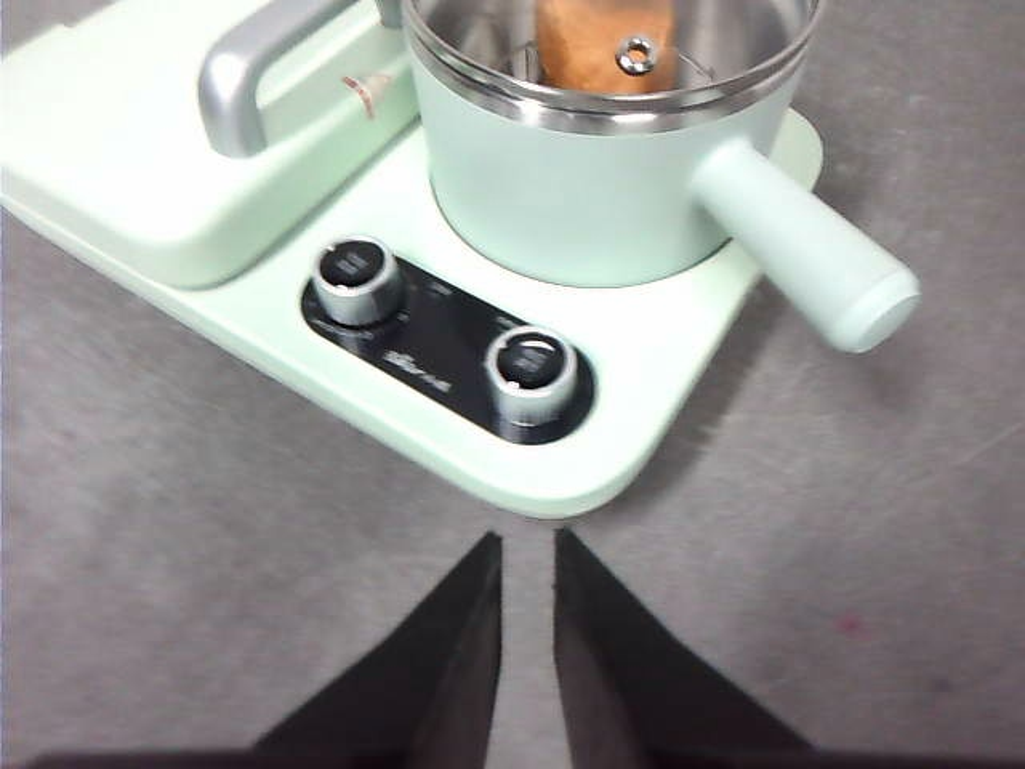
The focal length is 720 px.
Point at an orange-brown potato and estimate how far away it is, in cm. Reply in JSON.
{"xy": [585, 39], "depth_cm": 29.0}
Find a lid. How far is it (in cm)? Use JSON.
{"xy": [641, 55], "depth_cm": 28.5}
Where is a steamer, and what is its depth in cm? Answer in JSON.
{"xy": [593, 193], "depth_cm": 26.5}
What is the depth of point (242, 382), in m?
0.350
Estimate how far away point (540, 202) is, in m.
0.274
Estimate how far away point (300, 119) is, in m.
0.313
